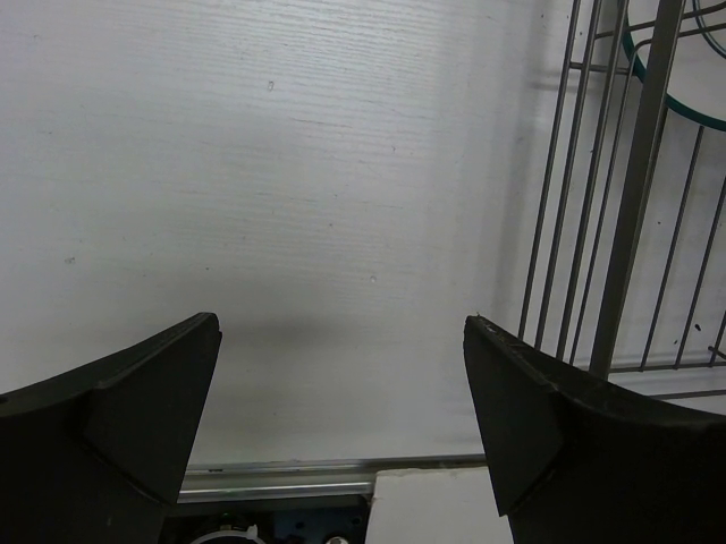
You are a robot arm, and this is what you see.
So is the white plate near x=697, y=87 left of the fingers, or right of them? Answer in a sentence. To line up with the white plate near x=697, y=87, the gripper must shift right.
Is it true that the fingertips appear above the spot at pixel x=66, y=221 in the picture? No.
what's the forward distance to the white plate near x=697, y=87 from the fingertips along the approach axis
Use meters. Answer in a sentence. For the fingertips to be even with the white plate near x=697, y=87, the arm must advance 0.193 meters.
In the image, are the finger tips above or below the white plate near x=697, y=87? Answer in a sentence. The finger tips appear below the white plate near x=697, y=87 in the image.
